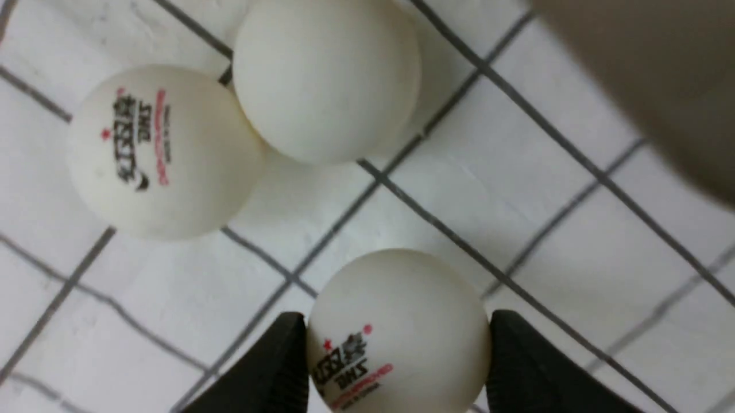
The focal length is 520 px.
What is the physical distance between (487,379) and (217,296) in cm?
8.3

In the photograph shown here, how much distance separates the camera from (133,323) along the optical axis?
156 millimetres

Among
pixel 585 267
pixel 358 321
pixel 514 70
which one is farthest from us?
pixel 585 267

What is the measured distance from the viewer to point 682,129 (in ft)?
0.479

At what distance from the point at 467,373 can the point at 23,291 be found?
0.130 metres

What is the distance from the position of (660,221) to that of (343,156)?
10.1 cm

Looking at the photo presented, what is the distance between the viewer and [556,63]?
0.138 meters

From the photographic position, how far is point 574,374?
8.6 centimetres

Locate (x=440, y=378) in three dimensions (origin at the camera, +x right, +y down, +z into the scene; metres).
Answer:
(0.012, 0.030, 0.097)

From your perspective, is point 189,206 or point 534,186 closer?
point 189,206

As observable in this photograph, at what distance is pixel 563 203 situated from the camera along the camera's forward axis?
151 millimetres

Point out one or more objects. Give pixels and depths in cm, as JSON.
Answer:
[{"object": "printed ball", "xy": [161, 152], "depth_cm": 10.1}, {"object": "plain ball", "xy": [324, 81], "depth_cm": 10.2}]

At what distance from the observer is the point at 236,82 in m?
0.112

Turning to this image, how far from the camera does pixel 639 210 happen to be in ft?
0.504

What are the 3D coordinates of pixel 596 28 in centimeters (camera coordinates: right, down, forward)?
(5.6, -4.8, 13.5)

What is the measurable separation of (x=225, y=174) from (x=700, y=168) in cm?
13.1

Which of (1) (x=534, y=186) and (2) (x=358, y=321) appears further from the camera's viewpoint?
(1) (x=534, y=186)

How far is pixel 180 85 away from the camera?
10.7cm
